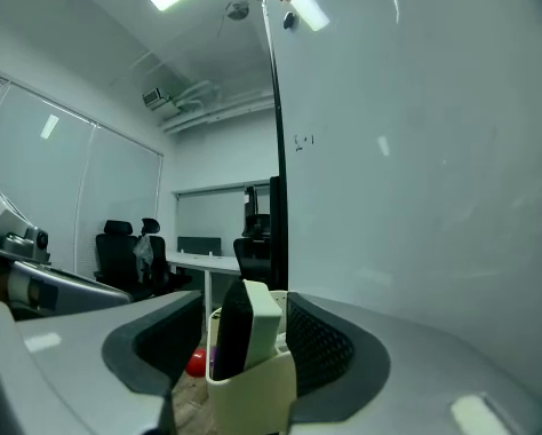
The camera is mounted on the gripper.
Judging by eye, the surface at (365, 215) is 0.11m from the camera.
Of the surface at (86, 153) and the surface at (345, 91), the one farther from the camera is the surface at (86, 153).
The distance between the lens and the eraser located at (248, 324) is 0.10m.
Measured from the camera, the surface at (218, 207) is 2.48m away.
The surface at (239, 158) has a depth from the camera of 2.39m.
The 3D distance between the eraser located at (248, 324) and the surface at (365, 215) comes to 0.10m.
